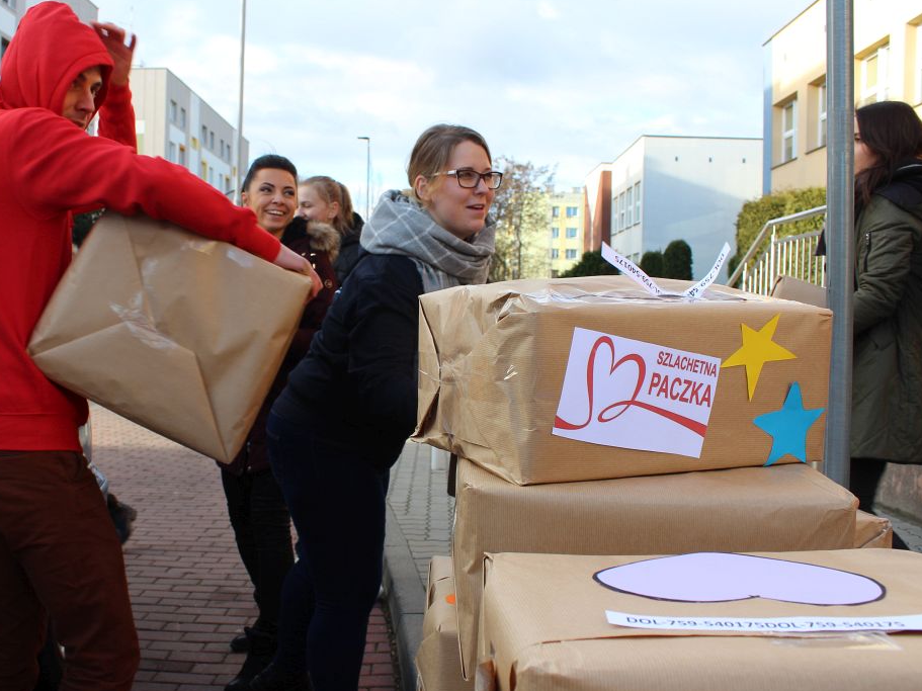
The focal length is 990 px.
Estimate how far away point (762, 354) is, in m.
1.769
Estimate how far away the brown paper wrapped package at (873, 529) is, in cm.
195.6
